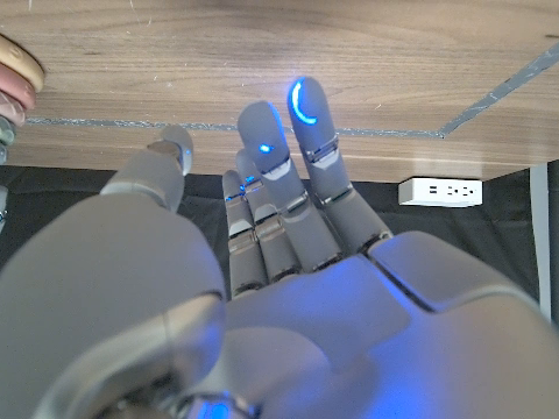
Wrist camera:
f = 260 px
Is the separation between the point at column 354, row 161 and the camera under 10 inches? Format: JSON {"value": false}
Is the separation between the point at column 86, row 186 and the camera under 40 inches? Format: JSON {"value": true}
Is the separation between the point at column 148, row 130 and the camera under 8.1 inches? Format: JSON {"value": false}
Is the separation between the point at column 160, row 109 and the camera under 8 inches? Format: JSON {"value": false}
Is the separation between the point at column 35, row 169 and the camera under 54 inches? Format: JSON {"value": true}
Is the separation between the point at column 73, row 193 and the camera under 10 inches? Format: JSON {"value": false}
